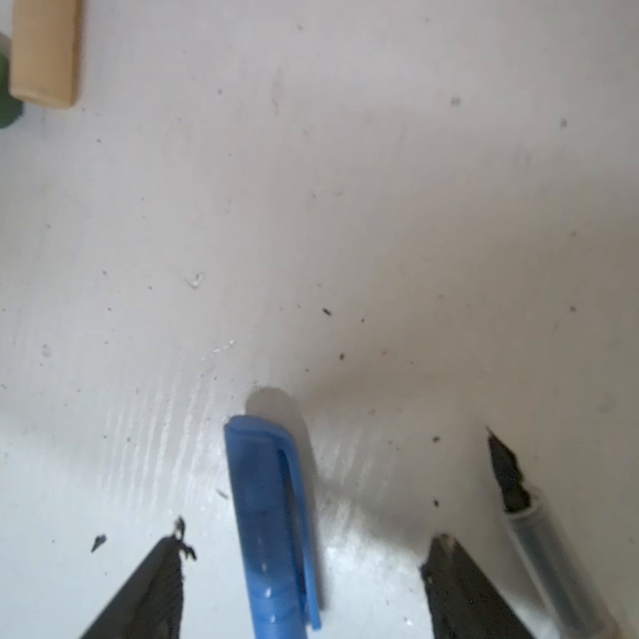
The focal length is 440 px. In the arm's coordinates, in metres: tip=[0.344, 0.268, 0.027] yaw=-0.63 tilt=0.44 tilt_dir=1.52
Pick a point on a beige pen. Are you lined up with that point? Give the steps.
Beige pen: pixel (570, 597)
Spot straight below the gripper: (317, 517)
Gap right in the picture ≈ 0.055 m
Gap up in the picture ≈ -0.004 m
Picture right, in the arm's axes = (cos(yaw), sin(yaw)) = (cos(-0.63), sin(-0.63)) = (0.808, -0.589)
Picture up, in the arm's axes = (-sin(yaw), cos(yaw)) = (0.589, 0.808)
Move = gap right × picture right + gap up × picture up = 0.055 × (0.808, -0.589) + (-0.004) × (0.589, 0.808) = (0.042, -0.036) m
Target = tip + move = (0.344, 0.268) + (0.042, -0.036) = (0.386, 0.232) m
Length of the move = √(0.042² + (-0.036)²) = 0.055 m
Lined up (within 0.02 m)? 0.055 ≥ 0.02, so no
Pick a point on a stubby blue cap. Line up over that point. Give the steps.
Stubby blue cap: pixel (274, 542)
Spot straight below the gripper: (317, 517)
Gap right in the picture ≈ -0.009 m
Gap up in the picture ≈ -0.004 m
Picture right, in the arm's axes = (cos(yaw), sin(yaw)) = (cos(-0.63), sin(-0.63)) = (0.808, -0.589)
Picture up, in the arm's axes = (-sin(yaw), cos(yaw)) = (0.589, 0.808)
Move = gap right × picture right + gap up × picture up = -0.009 × (0.808, -0.589) + (-0.004) × (0.589, 0.808) = (-0.010, 0.002) m
Target = tip + move = (0.344, 0.268) + (-0.010, 0.002) = (0.334, 0.270) m
Length of the move = √((-0.010)² + 0.002²) = 0.010 m
Lined up to begin with (within 0.02 m)? 0.010 < 0.02, so yes
